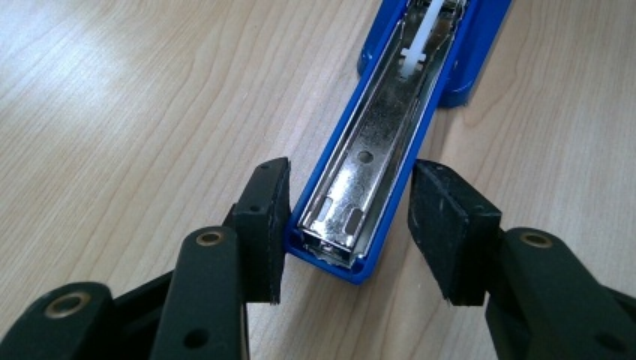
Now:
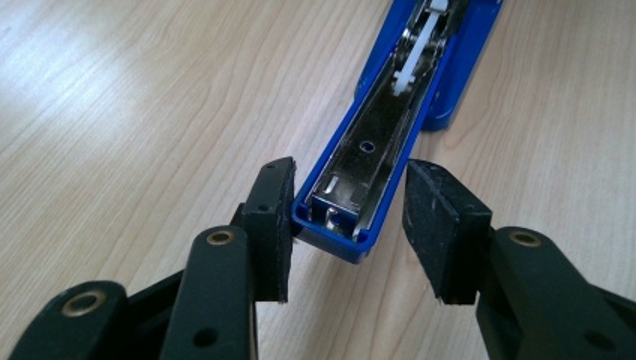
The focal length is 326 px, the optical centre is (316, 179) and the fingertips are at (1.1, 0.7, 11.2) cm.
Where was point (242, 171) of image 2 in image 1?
[230, 157]
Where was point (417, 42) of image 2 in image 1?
[433, 2]
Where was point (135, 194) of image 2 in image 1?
[110, 185]
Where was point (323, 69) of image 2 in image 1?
[322, 37]
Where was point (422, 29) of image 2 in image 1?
out of view
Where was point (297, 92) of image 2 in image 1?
[292, 64]
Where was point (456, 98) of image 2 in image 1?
[477, 69]
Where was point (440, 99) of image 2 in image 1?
[458, 70]
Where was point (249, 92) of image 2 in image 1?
[237, 65]
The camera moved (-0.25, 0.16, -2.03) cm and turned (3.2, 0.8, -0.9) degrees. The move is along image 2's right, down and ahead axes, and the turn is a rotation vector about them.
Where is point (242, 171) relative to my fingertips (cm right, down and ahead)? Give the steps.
Same point in image 1: (230, 157)
Lens distortion: small
Corrected for the turn = (230, 157) rotated by (-3.2, -0.8, 0.9) degrees = (226, 174)
Shift in x = 226 - 242 = -16 px
Pixels from centre = 226 - 316 = -90 px
Depth = (focal length * move right - pixels from centre * move ahead) / shift = (326 * (-0.25) - (-90) * (-2.03)) / (-16) = (-81.5 - 182.7) / (-16) = -264.2 / (-16) = 16.5 cm
Right of the camera = (x - centre x) * depth / focal length = (242 - 316) * 16.5 / 326 = -3.7 cm
Down from the camera = (y - centre y) * depth / focal length = (171 - 179) * 16.5 / 326 = -0.4 cm
From the fingertips = (right, down, depth) - fingertips = (-3.7, -0.4, 16.5) - (1.1, 0.7, 11.2) = (-4.8, -1.1, 5.3) cm
Between the fingers? no
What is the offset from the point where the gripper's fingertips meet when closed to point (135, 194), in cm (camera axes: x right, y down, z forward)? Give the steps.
Same point in image 1: (110, 185)
Lens distortion: small
Corrected for the turn = (110, 185) rotated by (-3.2, -0.8, 0.9) degrees = (103, 200)
Shift in x = 103 - 135 = -32 px
Pixels from centre = 103 - 316 = -213 px
Depth = (focal length * move right - pixels from centre * move ahead) / shift = (326 * (-0.25) - (-213) * (-2.03)) / (-32) = (-81.5 - 432.39) / (-32) = -513.89 / (-32) = 16.1 cm
Right of the camera = (x - centre x) * depth / focal length = (135 - 316) * 16.1 / 326 = -8.9 cm
Down from the camera = (y - centre y) * depth / focal length = (194 - 179) * 16.1 / 326 = 0.7 cm
From the fingertips = (right, down, depth) - fingertips = (-8.9, 0.7, 16.1) - (1.1, 0.7, 11.2) = (-10.0, 0.0, 4.9) cm
Between the fingers? no
